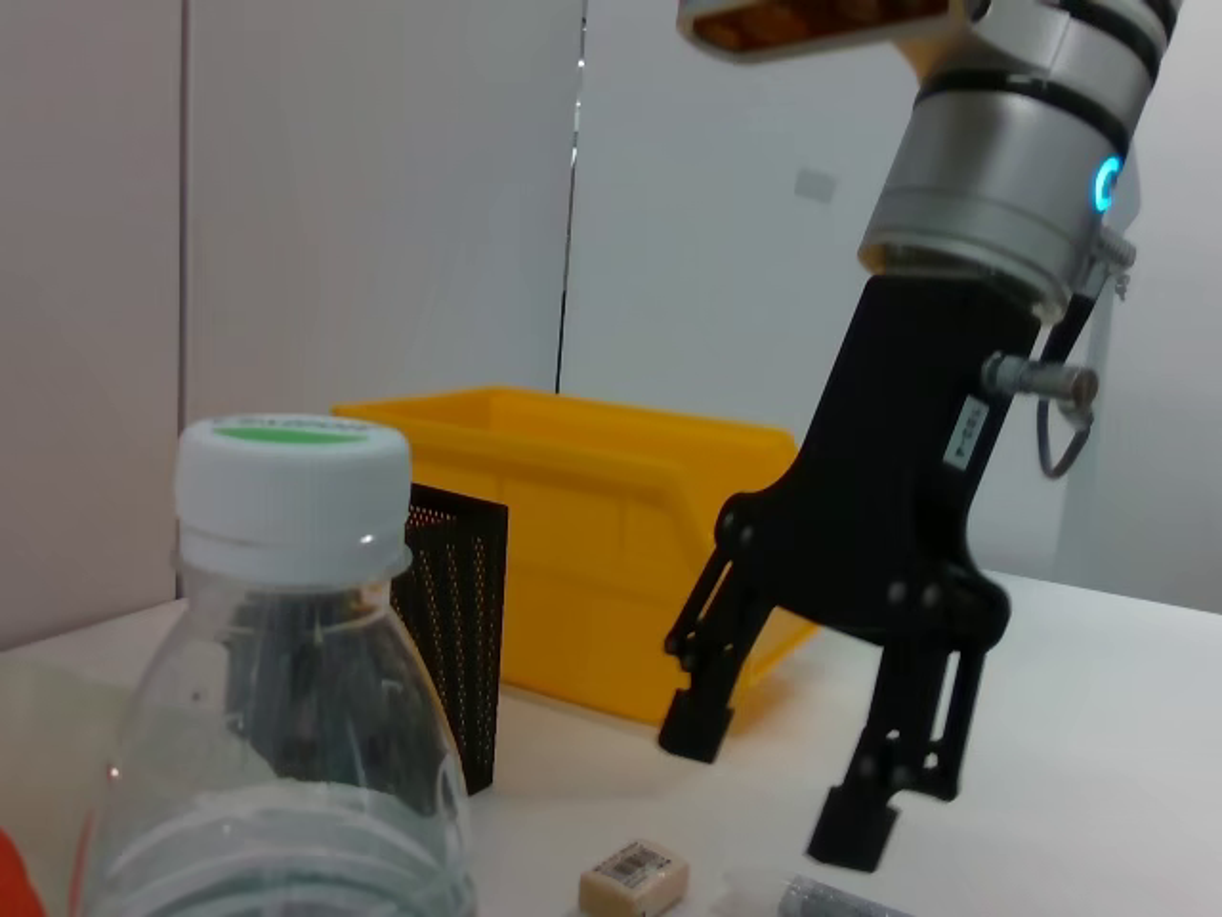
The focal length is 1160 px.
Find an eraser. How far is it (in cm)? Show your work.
Position in the image: (632, 879)
Opposite edges: (581, 878), (688, 878)
Apparent span = 688 − 581 = 107 px
Real span ≈ 3.6 cm
Depth = focal length × real span ÷ apparent span = 1160 × 3.6 ÷ 107 = 39.0 cm
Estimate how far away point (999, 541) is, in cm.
86.1
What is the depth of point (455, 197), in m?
0.800
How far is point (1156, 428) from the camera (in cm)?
242.2
